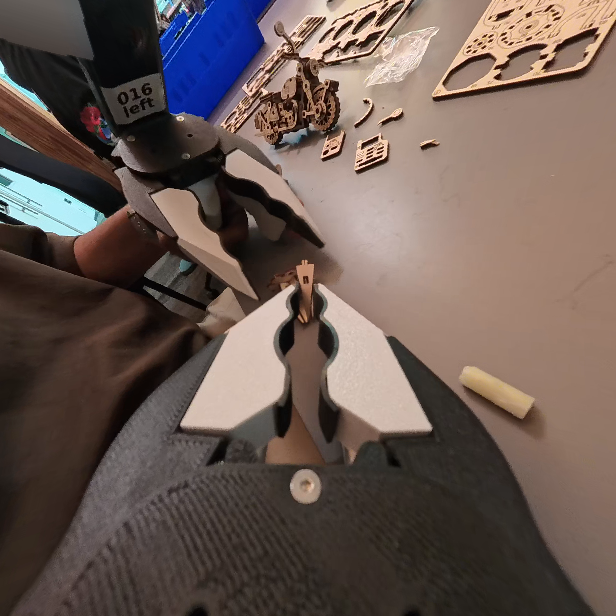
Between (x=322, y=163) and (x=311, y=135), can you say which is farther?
(x=311, y=135)

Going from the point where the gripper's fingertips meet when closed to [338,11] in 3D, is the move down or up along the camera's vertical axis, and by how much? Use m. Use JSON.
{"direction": "up", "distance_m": 0.440}

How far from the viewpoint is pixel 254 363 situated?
8.2 centimetres

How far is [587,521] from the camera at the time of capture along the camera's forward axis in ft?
0.283

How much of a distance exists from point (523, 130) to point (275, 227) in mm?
173

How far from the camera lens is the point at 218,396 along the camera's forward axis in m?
0.072

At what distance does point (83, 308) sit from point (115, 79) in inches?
7.72

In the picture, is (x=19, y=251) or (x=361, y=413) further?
(x=19, y=251)

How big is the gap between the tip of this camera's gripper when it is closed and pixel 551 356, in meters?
0.116

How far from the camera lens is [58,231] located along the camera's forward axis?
145.80 inches

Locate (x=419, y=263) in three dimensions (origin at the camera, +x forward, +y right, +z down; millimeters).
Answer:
(158, 68, -27)

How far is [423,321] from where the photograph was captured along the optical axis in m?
0.143

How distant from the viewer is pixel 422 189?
178 millimetres

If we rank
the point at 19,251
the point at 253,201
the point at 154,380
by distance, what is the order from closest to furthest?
1. the point at 253,201
2. the point at 154,380
3. the point at 19,251

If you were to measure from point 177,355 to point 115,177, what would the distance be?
1.895 m

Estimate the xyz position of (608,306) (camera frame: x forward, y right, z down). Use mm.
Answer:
(104, 121, 0)

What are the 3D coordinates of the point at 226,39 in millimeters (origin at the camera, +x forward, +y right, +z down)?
(523, -166, -542)

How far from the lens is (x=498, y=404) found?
0.351ft

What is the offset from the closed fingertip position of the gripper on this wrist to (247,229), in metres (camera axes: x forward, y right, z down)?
(0.104, -0.060, -0.063)

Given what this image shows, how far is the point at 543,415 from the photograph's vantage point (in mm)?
102

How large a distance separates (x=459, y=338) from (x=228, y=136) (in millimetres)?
220

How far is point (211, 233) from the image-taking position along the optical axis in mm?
170

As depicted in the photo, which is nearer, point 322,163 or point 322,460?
point 322,460

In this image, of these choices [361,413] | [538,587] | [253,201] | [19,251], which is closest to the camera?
[538,587]

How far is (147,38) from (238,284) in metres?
0.148

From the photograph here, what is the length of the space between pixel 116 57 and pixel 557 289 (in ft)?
0.849

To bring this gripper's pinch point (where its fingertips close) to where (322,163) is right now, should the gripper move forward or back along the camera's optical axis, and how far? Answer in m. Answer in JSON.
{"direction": "forward", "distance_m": 0.107}
